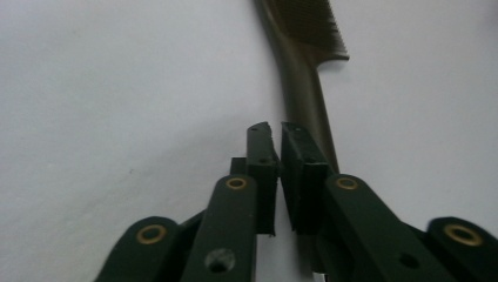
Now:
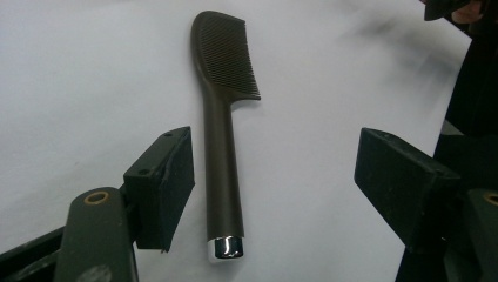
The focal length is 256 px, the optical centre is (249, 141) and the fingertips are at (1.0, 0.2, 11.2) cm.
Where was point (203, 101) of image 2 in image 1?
[277, 64]
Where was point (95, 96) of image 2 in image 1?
[137, 68]
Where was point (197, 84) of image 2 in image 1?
[265, 38]
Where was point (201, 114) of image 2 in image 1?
[277, 84]
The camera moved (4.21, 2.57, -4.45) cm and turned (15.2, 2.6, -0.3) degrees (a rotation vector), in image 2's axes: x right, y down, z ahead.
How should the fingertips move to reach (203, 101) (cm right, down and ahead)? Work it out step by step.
Same point in image 1: (277, 64)
Lens distortion: small
Without the rotation = (277, 64) rotated by (-15.2, -2.6, 0.3) degrees = (265, 134)
Parallax in x = 265 − 203 = 62 px
Pixels from centre = 265 − 249 = 16 px
Depth = (focal length × move right − pixels from centre × move ahead) ÷ parallax = (256 × 4.21 − 16 × (-4.45)) ÷ 62 = (1077.76 − (-71.2)) ÷ 62 = 1148.96 ÷ 62 = 18.5 cm
Right of the camera = (x − centre x) × depth ÷ focal length = (203 − 249) × 18.5 ÷ 256 = -3.3 cm
Down from the camera = (y − centre y) × depth ÷ focal length = (101 − 141) × 18.5 ÷ 256 = -2.9 cm
Offset = (right, down, depth) − fingertips = (-3.3, -2.9, 18.5) − (1.0, 0.2, 11.2) = (-4.3, -3.1, 7.3) cm
Would the fingertips close on that exact spot? no
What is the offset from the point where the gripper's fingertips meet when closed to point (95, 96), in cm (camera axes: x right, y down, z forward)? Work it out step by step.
Same point in image 1: (137, 68)
Lens distortion: small
Without the rotation = (137, 68) rotated by (-15.2, -2.6, 0.3) degrees = (128, 136)
Parallax in y = 136 − 96 = 40 px
Pixels from centre = 136 − 141 = -5 px
Depth = (focal length × move down − pixels from centre × move ahead) ÷ parallax = (256 × 2.57 − (-5) × (-4.45)) ÷ 40 = (657.92 − 22.25) ÷ 40 = 635.67 ÷ 40 = 15.9 cm
Right of the camera = (x − centre x) × depth ÷ focal length = (95 − 249) × 15.9 ÷ 256 = -9.6 cm
Down from the camera = (y − centre y) × depth ÷ focal length = (96 − 141) × 15.9 ÷ 256 = -2.8 cm
Offset = (right, down, depth) − fingertips = (-9.6, -2.8, 15.9) − (1.0, 0.2, 11.2) = (-10.6, -3.0, 4.7) cm
Would the fingertips close on that exact spot? no
